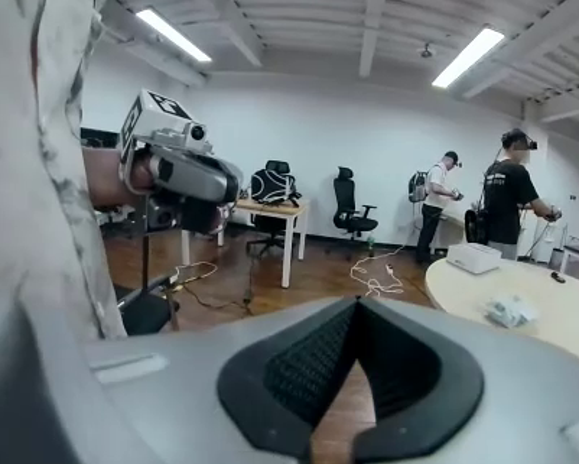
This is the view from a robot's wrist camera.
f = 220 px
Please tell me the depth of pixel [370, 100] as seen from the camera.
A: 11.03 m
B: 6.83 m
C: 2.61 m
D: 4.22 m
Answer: C
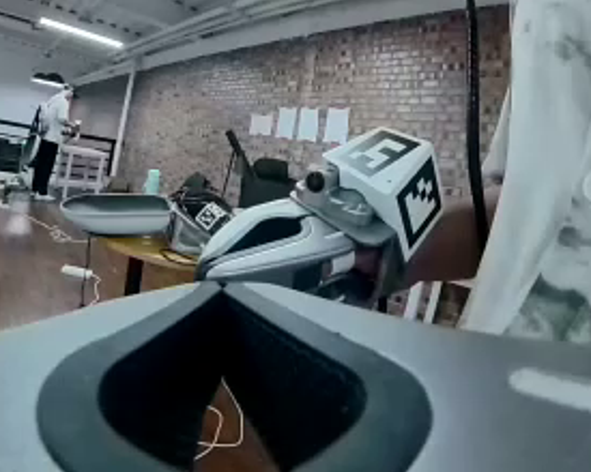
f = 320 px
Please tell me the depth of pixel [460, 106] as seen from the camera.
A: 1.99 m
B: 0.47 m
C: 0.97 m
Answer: A
